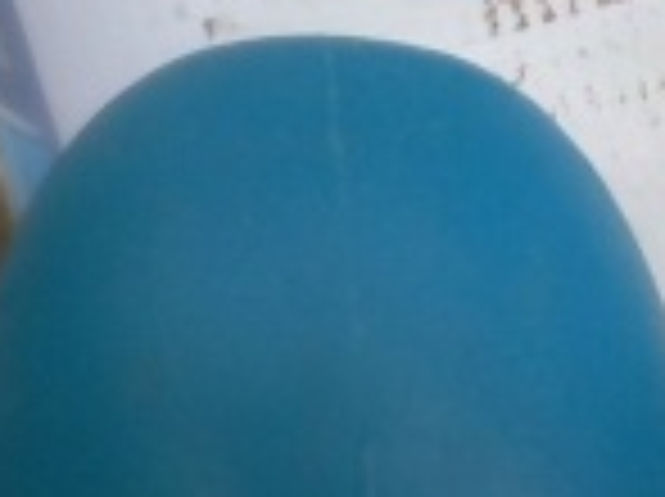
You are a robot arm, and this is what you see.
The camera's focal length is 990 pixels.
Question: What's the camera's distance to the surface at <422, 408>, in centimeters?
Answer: 6.9 centimeters

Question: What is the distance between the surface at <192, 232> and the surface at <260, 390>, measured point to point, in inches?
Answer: 0.6 inches

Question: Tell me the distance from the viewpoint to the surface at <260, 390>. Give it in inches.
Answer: 2.7 inches

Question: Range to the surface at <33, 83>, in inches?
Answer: 15.7 inches

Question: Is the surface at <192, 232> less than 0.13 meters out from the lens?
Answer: Yes

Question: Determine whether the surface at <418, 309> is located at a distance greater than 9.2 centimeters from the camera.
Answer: No

